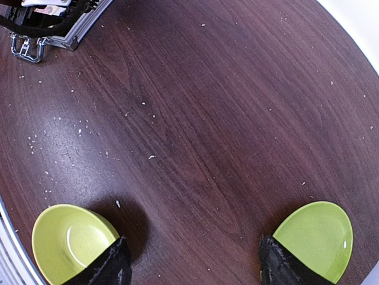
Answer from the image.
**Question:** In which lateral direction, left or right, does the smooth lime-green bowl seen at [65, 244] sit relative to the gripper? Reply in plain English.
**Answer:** To center on the smooth lime-green bowl seen at [65, 244], the arm must translate left.

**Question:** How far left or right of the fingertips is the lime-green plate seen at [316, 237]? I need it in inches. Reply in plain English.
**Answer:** The left-right offset of the lime-green plate seen at [316, 237] with respect to the end effector is 6.5 inches right.

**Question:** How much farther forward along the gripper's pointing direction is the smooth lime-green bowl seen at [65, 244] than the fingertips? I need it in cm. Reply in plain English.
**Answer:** The forward distance from the fingertips along the tool axis to the smooth lime-green bowl seen at [65, 244] is 6.3 centimetres.

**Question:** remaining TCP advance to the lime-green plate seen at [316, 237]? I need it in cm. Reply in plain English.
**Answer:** The forward offset of the lime-green plate seen at [316, 237] from the gripper's fingertips along the gripper's axis is 8.3 centimetres.

